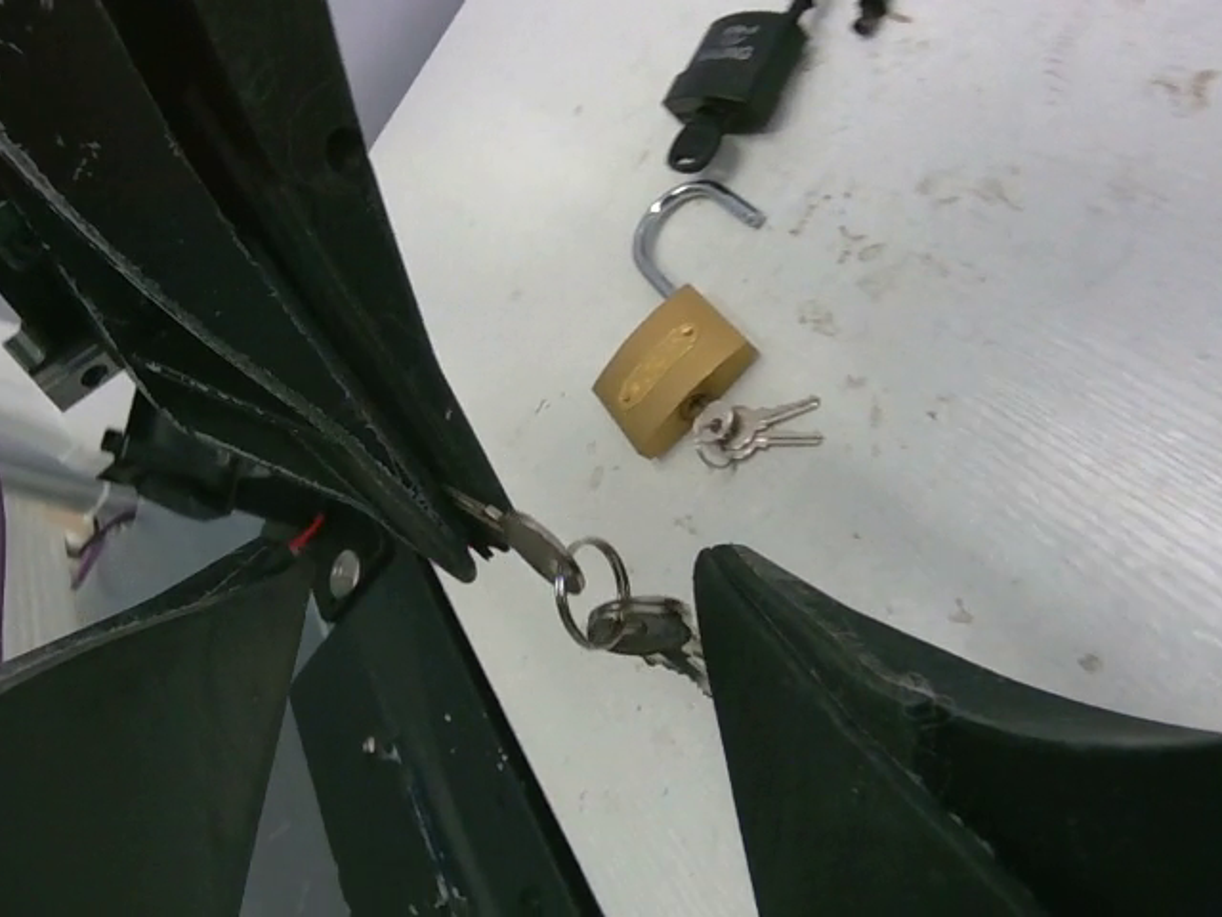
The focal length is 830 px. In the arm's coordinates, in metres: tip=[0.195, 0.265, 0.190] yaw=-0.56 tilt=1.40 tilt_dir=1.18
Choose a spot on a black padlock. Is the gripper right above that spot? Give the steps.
Black padlock: at (724, 94)
Going straight down, the gripper lands at: (908, 691)
Gap right in the picture: about -0.015 m
Gap up in the picture: about 0.265 m
Picture right, in the arm's axes = (cos(yaw), sin(yaw)) = (cos(-0.56), sin(-0.56)) = (0.847, -0.531)
Picture up, in the arm's axes = (-sin(yaw), cos(yaw)) = (0.531, 0.847)
Move = gap right * picture right + gap up * picture up = -0.015 * (0.847, -0.531) + 0.265 * (0.531, 0.847) = (0.128, 0.232) m
Goal = tip + move = (0.195, 0.265) + (0.128, 0.232) = (0.323, 0.497) m
Distance to move = sqrt(0.128^2 + 0.232^2) = 0.265 m
Lined up (within 0.02 m)? 0.265 >= 0.02, so no
